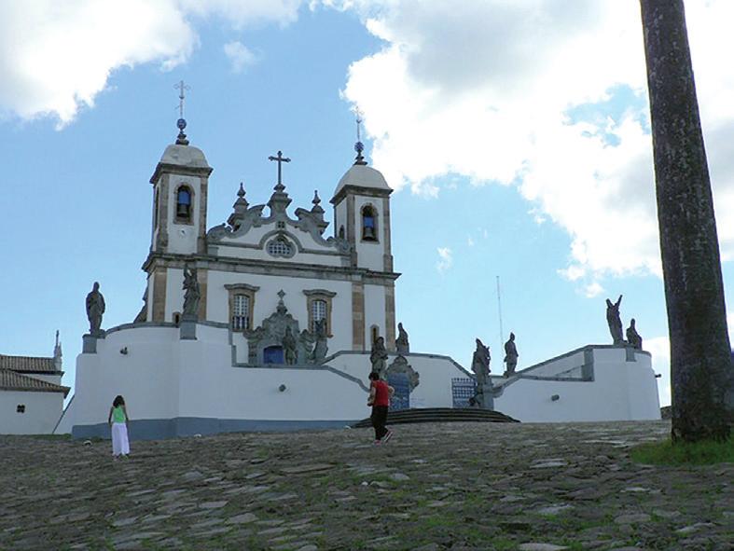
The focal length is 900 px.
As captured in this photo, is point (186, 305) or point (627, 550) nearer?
point (627, 550)

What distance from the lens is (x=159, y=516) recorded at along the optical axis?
31.0 ft

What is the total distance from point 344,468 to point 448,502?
9.00ft

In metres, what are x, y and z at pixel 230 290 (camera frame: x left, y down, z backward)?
(5.64, 0.62, -37.25)

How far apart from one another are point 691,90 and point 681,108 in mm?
291

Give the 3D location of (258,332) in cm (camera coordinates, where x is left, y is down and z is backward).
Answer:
(441, 232, -3669)

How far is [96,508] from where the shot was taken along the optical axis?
10.5 meters

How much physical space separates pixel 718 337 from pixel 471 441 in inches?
221

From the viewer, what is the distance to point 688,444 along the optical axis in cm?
955

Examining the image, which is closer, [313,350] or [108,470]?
[108,470]

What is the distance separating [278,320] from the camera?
122 feet

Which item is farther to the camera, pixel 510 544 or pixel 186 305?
pixel 186 305

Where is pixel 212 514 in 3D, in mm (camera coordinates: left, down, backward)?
(1588, 2449, -9227)

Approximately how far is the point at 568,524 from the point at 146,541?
3758 mm

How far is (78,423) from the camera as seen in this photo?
26891 millimetres

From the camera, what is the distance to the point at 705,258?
32.4 ft

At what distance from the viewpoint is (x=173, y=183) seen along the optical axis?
39312 millimetres

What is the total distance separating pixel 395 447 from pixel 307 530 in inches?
224

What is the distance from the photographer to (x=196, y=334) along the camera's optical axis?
2684cm

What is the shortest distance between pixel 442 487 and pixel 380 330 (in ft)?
98.2

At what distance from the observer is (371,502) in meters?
8.86

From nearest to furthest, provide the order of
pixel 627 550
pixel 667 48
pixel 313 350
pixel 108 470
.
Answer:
pixel 627 550, pixel 667 48, pixel 108 470, pixel 313 350

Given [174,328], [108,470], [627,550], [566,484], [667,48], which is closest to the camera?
[627,550]
